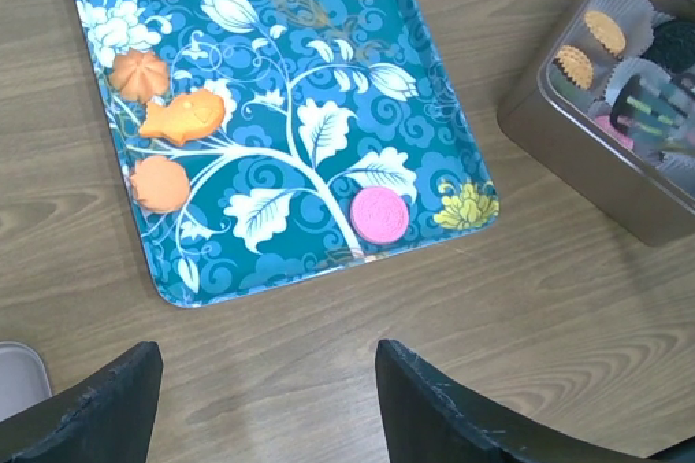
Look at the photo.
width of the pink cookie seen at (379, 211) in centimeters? 4.3
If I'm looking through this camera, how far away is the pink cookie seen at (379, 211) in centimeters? 38.9
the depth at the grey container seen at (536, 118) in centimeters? 40.9
